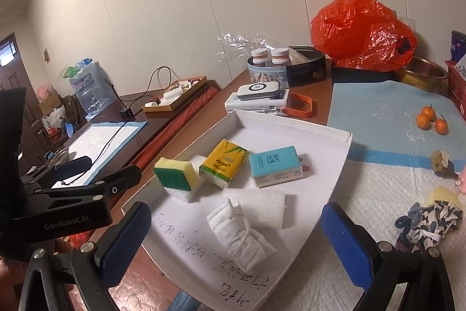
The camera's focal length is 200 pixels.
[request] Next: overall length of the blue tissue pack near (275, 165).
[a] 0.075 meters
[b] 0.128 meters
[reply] [a]
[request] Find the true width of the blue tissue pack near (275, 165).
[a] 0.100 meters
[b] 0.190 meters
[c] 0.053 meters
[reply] [c]
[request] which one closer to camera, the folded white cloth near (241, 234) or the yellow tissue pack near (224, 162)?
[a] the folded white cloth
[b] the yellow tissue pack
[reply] [a]
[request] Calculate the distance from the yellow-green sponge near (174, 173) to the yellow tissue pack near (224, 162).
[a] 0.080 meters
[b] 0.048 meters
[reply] [a]
